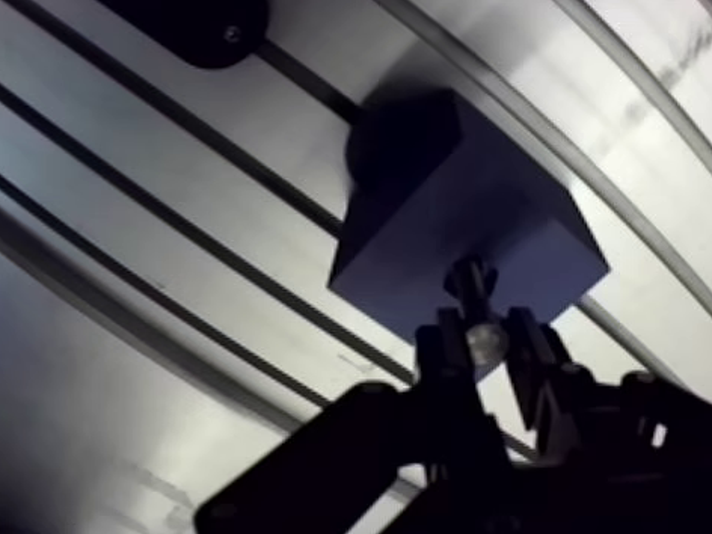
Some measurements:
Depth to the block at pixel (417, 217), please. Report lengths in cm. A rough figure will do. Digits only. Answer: 19
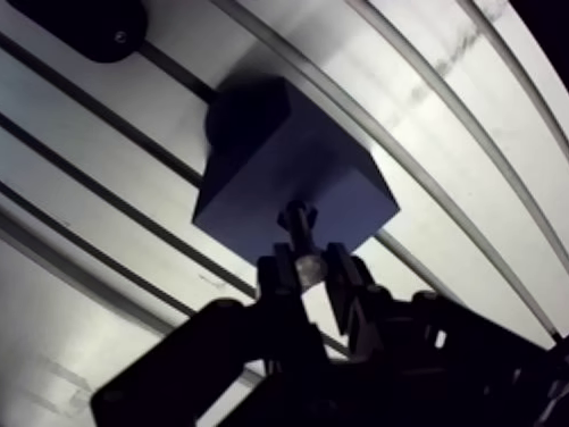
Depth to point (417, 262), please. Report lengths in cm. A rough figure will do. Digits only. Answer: 33
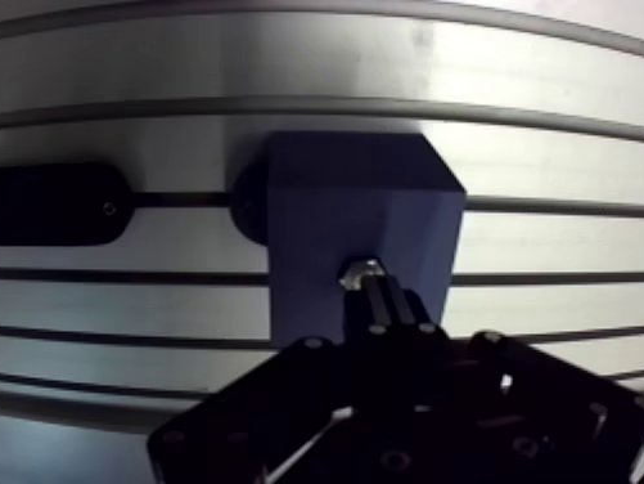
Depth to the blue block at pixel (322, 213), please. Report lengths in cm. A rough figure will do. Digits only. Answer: 18
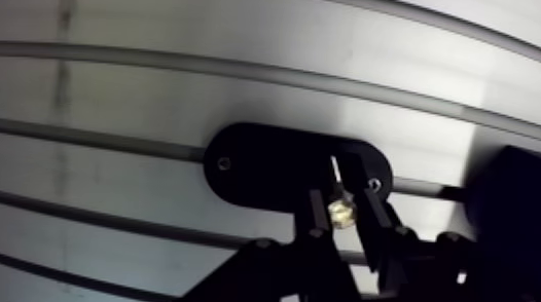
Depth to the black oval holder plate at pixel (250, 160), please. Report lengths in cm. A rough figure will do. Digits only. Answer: 21
